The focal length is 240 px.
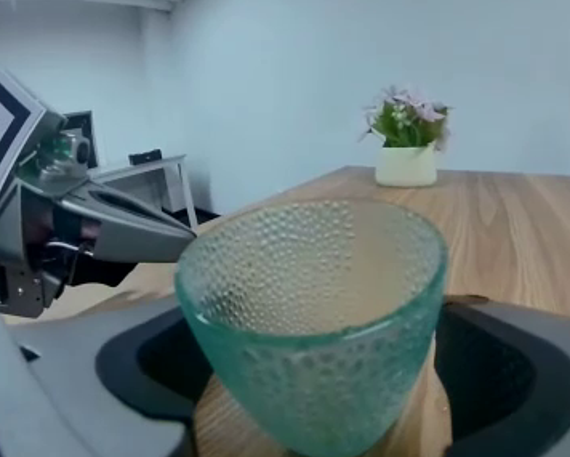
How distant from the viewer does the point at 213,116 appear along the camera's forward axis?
74.33 inches

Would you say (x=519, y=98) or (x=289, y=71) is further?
(x=289, y=71)

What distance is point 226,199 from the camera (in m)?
2.209

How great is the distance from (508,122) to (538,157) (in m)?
0.198

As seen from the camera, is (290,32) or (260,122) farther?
(260,122)

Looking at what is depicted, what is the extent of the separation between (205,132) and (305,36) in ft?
4.263

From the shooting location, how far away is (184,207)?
271.8cm

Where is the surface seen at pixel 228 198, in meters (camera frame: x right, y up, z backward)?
(-0.516, 0.263, -2.182)

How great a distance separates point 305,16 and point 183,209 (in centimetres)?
231.3

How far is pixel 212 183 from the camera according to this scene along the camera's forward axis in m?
2.285

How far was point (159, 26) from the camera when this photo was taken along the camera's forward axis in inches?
74.10

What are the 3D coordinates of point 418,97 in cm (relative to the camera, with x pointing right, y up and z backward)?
(22.6, 21.8, -32.8)

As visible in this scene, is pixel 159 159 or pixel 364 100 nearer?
pixel 364 100

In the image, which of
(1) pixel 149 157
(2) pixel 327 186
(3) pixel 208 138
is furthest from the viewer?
(3) pixel 208 138

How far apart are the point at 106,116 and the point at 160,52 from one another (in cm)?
88.9

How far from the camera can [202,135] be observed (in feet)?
6.935

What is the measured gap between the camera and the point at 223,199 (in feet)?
7.397

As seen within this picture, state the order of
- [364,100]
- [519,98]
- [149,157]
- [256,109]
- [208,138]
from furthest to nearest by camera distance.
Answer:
[208,138] → [149,157] → [256,109] → [364,100] → [519,98]

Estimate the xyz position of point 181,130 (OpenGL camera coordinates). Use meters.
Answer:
(-1.114, 0.973, -2.349)

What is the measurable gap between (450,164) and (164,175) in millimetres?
2629

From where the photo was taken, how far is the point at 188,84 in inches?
78.48

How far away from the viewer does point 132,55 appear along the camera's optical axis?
209.4 centimetres

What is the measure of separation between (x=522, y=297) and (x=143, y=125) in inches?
124.04
